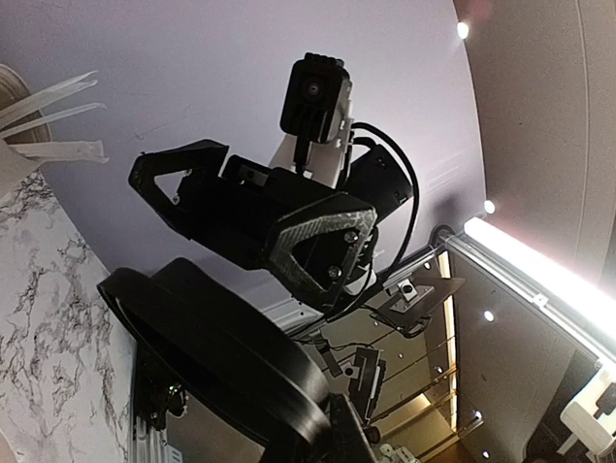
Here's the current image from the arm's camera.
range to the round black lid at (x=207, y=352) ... 0.066m
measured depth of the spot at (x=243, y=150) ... 0.609m
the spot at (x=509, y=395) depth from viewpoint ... 3.101m
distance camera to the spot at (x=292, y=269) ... 0.140m
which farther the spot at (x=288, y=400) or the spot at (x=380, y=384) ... The spot at (x=380, y=384)
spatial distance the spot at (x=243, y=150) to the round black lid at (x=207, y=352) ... 0.581m
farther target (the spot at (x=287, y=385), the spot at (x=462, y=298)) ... The spot at (x=462, y=298)
